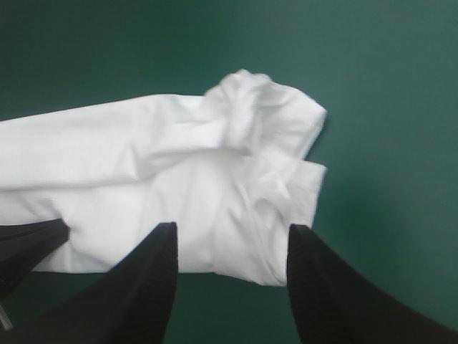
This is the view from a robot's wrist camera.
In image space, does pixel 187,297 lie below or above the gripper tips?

below

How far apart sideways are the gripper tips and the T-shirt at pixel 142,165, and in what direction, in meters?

left: 0.082 m

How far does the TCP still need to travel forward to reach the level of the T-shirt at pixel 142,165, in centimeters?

20.4 cm

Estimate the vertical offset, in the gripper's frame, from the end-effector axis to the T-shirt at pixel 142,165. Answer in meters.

down: 0.053 m

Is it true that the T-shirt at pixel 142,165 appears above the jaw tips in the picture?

yes

